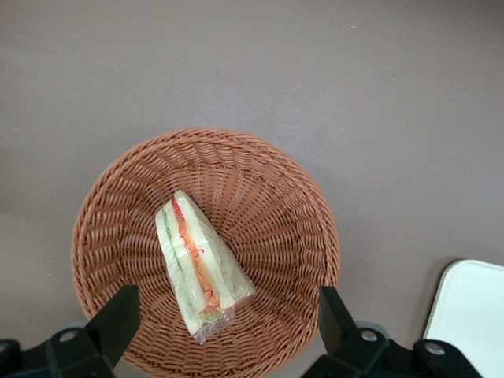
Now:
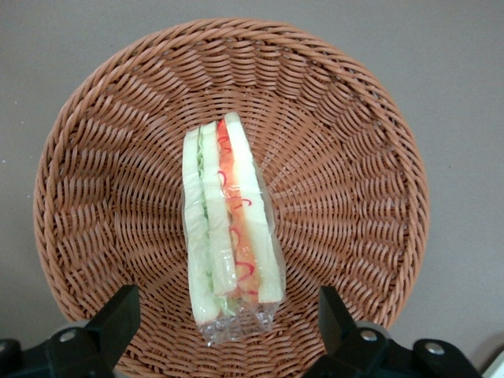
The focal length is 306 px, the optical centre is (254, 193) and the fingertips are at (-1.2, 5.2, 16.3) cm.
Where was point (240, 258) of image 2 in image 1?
[205, 287]
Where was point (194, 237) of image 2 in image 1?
[176, 284]
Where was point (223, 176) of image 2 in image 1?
[183, 239]
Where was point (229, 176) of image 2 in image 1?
[186, 237]
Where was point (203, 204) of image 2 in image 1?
[177, 261]
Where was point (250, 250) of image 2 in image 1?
[208, 280]
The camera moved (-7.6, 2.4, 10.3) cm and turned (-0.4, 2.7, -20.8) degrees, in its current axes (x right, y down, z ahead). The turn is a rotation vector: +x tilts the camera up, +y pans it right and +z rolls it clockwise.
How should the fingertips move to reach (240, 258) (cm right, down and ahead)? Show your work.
Same point in image 1: (205, 287)
Lens distortion: small
Corrected for the turn = (205, 287) rotated by (0.4, -2.7, 20.8) degrees = (160, 259)
Shift in x = 160 - 240 = -80 px
Pixels from centre = 160 - 254 = -94 px
Depth = (focal length × move right - pixels from centre × move ahead) / shift = (306 × (-7.6) - (-94) × 10.3) / (-80) = (-2325.6 - (-968.2)) / (-80) = -1357.4 / (-80) = 17.0 cm
Right of the camera = (x - centre x) × depth / focal length = (240 - 254) × 17.0 / 306 = -0.8 cm
Down from the camera = (y - centre y) × depth / focal length = (258 - 193) × 17.0 / 306 = 3.6 cm
From the fingertips = (right, down, depth) - fingertips = (-0.8, 3.6, 17.0) - (-1.2, 5.2, 16.3) = (0.4, -1.6, 0.7) cm
Between the fingers? maybe
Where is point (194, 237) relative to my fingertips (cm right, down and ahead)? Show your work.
Same point in image 1: (176, 284)
Lens distortion: small
Corrected for the turn = (176, 284) rotated by (0.4, -2.7, 20.8) degrees = (133, 246)
Shift in x = 133 - 194 = -61 px
Pixels from centre = 133 - 254 = -121 px
Depth = (focal length × move right - pixels from centre × move ahead) / shift = (306 × (-7.6) - (-121) × 10.3) / (-61) = (-2325.6 - (-1246.3)) / (-61) = -1079.3 / (-61) = 17.7 cm
Right of the camera = (x - centre x) × depth / focal length = (194 - 254) × 17.7 / 306 = -3.5 cm
Down from the camera = (y - centre y) × depth / focal length = (237 - 193) × 17.7 / 306 = 2.5 cm
From the fingertips = (right, down, depth) - fingertips = (-3.5, 2.5, 17.7) - (-1.2, 5.2, 16.3) = (-2.3, -2.7, 1.4) cm
Between the fingers? no
